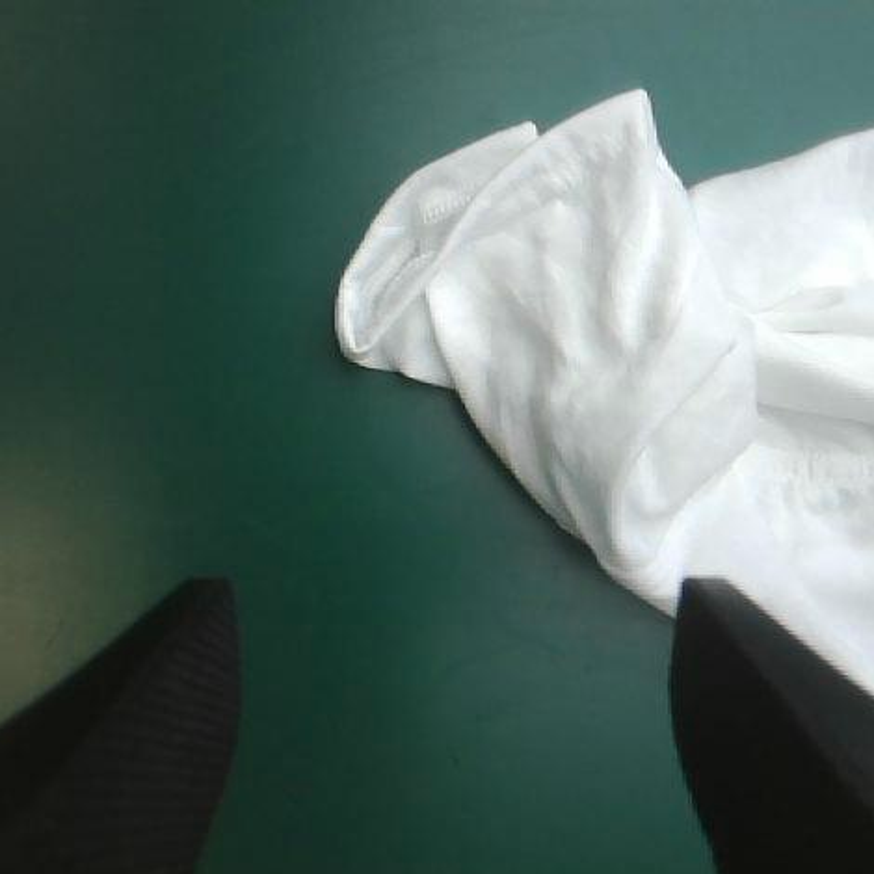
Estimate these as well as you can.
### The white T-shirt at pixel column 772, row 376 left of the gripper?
no

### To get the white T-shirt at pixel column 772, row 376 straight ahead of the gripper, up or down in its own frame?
Go down.

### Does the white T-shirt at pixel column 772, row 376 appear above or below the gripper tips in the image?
In the image, the white T-shirt at pixel column 772, row 376 is above the gripper tips.

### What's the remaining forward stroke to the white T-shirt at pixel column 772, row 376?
About 19.3 centimetres along the axis.

